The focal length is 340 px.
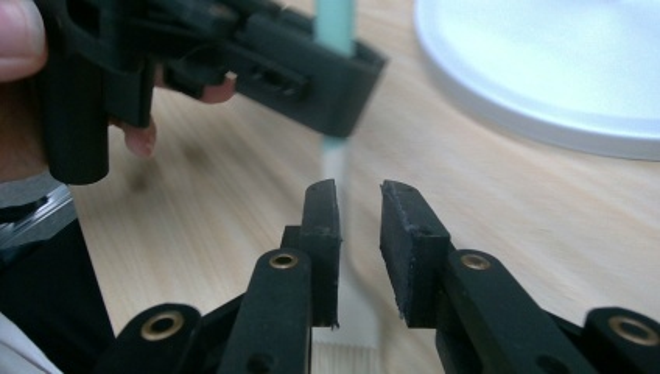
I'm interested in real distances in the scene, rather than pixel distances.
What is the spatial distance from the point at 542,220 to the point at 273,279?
11.7 centimetres

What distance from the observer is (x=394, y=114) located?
7.05 inches

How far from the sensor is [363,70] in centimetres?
9.2

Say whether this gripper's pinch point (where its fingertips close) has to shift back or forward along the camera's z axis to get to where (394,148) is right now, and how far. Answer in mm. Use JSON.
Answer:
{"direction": "forward", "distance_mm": 55}

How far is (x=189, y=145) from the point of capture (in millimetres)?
203

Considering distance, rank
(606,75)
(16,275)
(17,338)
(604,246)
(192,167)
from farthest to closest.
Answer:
1. (16,275)
2. (17,338)
3. (192,167)
4. (606,75)
5. (604,246)

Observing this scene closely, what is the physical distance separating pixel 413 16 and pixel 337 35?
0.465ft

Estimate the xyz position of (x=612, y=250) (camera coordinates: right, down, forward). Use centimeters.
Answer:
(10.3, 2.3, 12.2)

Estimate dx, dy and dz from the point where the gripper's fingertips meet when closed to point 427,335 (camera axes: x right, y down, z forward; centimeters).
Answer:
(2.7, 4.5, 0.9)

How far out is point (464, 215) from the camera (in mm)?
141

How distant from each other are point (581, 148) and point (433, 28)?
0.329ft

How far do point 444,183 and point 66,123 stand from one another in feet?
0.547

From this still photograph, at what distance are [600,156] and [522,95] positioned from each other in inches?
1.59

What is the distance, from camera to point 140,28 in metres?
0.084

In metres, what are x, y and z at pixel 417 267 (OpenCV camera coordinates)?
(0.018, 0.016, 0.069)

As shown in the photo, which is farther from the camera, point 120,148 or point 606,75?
point 120,148

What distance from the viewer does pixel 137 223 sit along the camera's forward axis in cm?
18.0

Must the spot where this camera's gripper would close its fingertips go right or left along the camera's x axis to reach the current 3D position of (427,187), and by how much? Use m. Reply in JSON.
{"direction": "right", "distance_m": 0.035}

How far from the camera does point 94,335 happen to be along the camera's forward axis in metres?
0.223

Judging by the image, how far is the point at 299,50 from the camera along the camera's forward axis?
0.301ft

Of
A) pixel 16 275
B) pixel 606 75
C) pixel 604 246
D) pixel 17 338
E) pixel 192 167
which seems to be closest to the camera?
pixel 604 246

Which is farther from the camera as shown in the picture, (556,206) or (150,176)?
(150,176)

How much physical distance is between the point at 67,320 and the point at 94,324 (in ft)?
0.064

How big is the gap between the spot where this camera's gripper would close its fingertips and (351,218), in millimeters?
41

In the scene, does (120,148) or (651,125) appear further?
(120,148)

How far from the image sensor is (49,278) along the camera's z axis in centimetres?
24.5

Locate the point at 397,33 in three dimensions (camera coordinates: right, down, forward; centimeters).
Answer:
(4.4, -9.8, 21.4)
